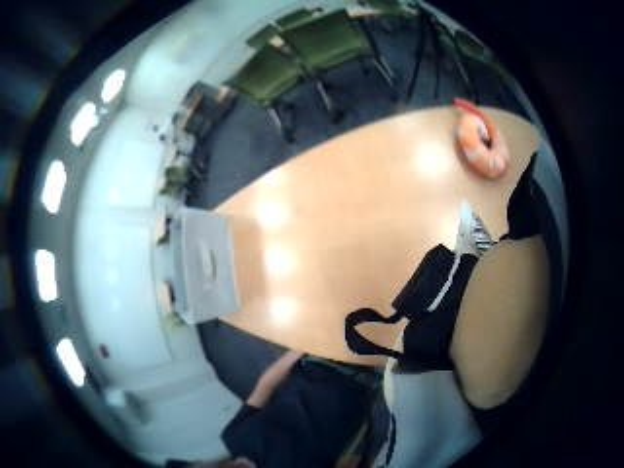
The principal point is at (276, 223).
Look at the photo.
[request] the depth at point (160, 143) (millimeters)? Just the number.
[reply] 2592
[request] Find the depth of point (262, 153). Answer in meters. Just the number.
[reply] 1.586
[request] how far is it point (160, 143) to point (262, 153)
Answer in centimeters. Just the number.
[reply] 286.2
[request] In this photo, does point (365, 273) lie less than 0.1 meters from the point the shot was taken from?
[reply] nope
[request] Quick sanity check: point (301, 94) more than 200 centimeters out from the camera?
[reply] nope
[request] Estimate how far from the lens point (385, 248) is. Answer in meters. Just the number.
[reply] 0.232
